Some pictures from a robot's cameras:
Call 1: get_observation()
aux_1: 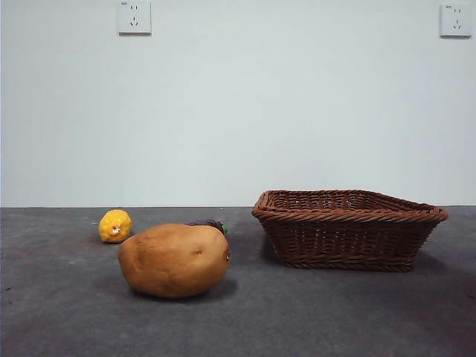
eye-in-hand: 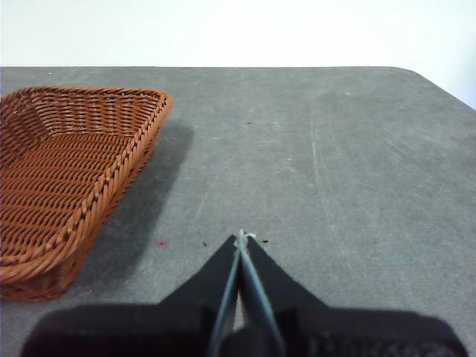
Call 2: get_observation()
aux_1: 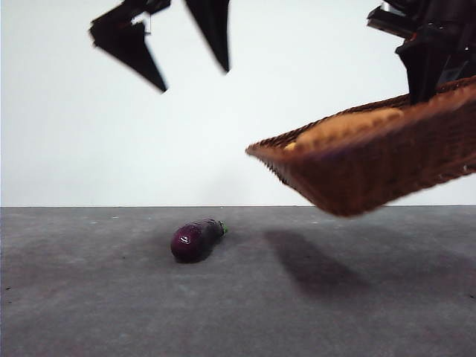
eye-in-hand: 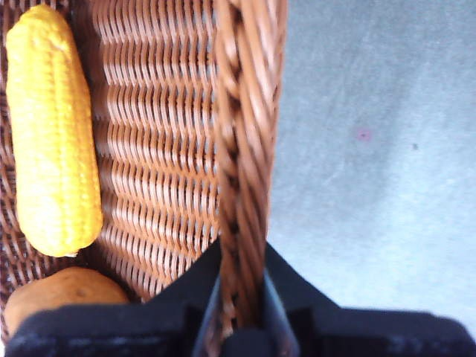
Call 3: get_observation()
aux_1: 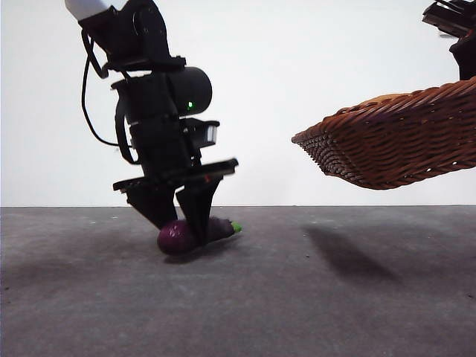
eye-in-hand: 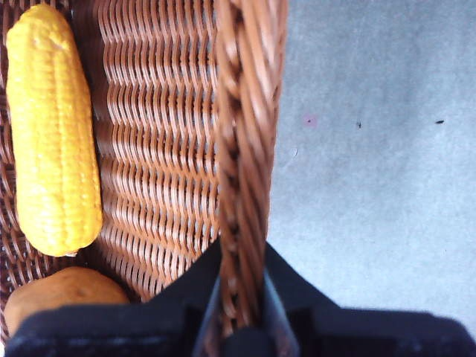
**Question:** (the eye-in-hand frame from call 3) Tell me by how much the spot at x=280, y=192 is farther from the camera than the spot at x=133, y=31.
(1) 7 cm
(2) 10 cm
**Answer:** (2) 10 cm

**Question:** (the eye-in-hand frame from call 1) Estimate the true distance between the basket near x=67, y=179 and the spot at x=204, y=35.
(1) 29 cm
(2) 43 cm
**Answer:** (2) 43 cm

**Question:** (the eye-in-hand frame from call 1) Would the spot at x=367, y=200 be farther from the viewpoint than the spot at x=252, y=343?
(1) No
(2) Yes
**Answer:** (2) Yes

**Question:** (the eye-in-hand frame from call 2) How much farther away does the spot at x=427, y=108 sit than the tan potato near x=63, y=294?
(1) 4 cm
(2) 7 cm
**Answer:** (1) 4 cm

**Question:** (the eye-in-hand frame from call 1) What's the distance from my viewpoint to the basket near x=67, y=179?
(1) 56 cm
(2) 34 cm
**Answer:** (2) 34 cm

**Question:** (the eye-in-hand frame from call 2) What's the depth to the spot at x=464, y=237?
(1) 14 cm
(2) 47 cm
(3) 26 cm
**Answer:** (3) 26 cm

